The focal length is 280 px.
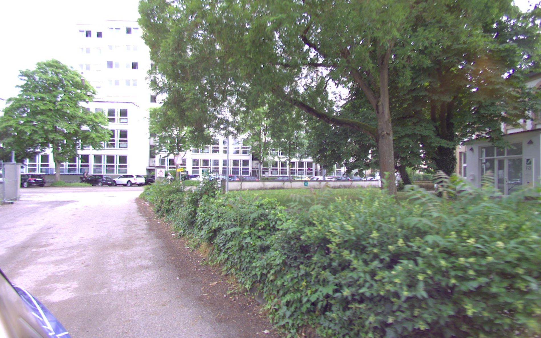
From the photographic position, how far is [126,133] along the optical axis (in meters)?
45.0

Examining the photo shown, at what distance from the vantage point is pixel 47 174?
131 ft

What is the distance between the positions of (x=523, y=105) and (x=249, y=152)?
37.1 metres

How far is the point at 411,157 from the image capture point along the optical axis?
1317 centimetres

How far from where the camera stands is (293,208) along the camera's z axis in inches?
412

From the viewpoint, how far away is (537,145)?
15.5 m

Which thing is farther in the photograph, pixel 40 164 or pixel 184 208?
pixel 40 164

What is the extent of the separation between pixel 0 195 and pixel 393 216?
1875 centimetres

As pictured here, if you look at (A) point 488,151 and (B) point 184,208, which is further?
(A) point 488,151

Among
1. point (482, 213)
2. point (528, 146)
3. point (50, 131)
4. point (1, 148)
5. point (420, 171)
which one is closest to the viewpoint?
point (482, 213)

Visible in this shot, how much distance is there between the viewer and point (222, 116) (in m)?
14.9

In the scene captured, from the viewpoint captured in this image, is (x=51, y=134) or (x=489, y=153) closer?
(x=489, y=153)

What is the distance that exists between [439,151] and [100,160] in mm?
45940

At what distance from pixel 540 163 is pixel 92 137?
1507 inches

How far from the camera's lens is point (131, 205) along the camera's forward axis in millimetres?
13197

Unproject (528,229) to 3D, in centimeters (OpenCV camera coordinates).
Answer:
(552, 126, 623)

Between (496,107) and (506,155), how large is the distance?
35.3ft

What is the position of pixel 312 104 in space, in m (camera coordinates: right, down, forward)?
(1.64, -2.48, 11.35)

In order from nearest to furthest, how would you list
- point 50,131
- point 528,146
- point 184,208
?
1. point 184,208
2. point 528,146
3. point 50,131

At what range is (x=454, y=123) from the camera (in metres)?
15.0

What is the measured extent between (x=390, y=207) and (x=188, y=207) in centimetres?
620

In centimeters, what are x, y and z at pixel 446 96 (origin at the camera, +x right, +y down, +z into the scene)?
(760, -306, 1244)

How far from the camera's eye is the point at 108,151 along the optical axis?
138ft
